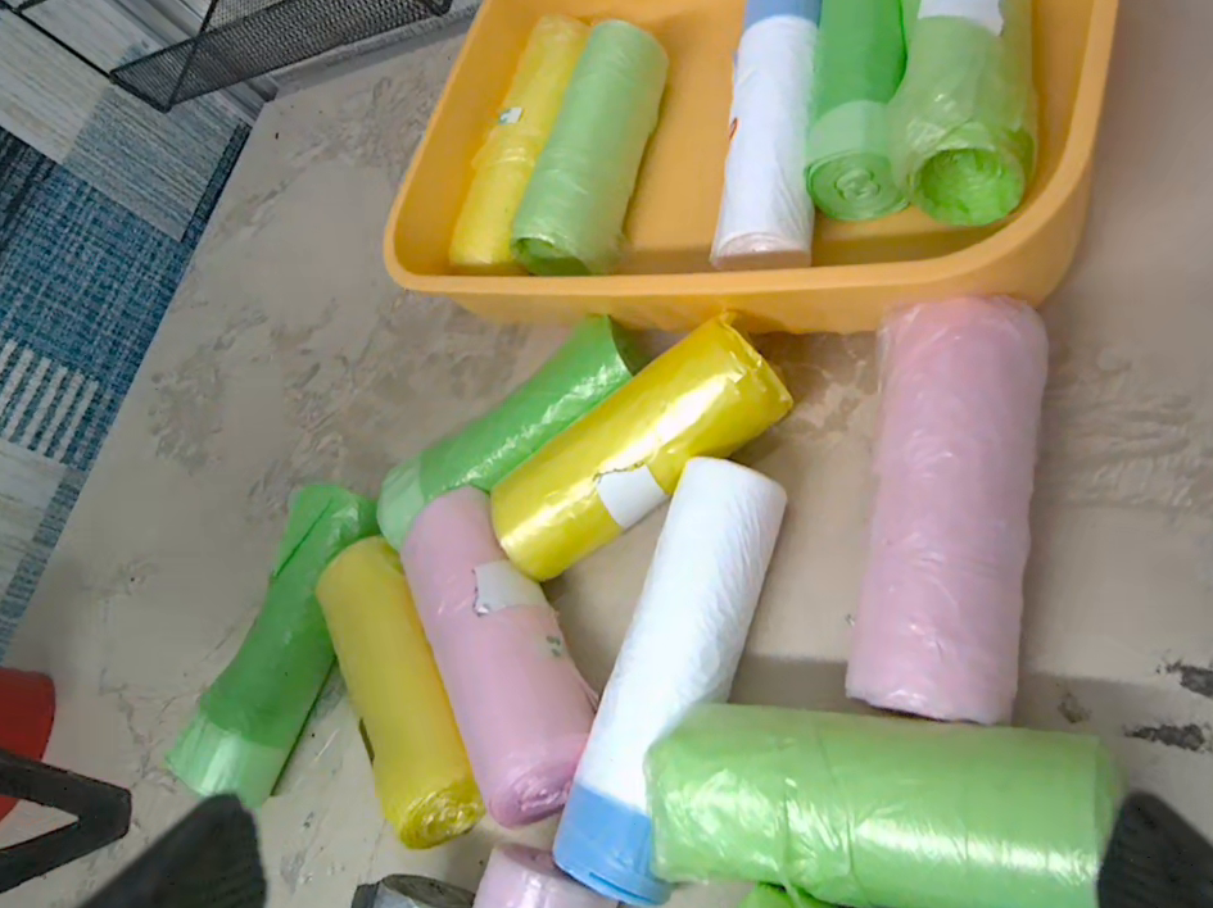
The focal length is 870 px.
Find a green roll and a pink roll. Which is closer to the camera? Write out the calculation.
Green roll: pixel (954, 822), depth ≈ 24.3 cm
Pink roll: pixel (963, 353), depth ≈ 29.8 cm
Depths: 24.3 < 29.8
Closer to the camera: green roll
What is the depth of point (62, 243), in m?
0.734
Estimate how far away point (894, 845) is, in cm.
24.7
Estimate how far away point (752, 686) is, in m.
0.336
